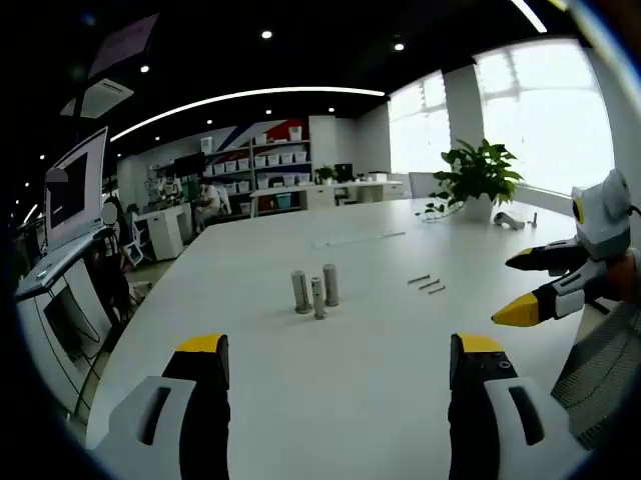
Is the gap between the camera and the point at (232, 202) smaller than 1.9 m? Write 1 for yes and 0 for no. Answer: 0
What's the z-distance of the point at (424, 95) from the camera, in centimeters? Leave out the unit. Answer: 282
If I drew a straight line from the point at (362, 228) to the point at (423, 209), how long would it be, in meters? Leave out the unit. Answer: 0.49
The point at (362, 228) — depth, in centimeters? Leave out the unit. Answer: 73
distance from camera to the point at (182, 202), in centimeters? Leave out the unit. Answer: 327
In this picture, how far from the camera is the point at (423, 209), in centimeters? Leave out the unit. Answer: 103
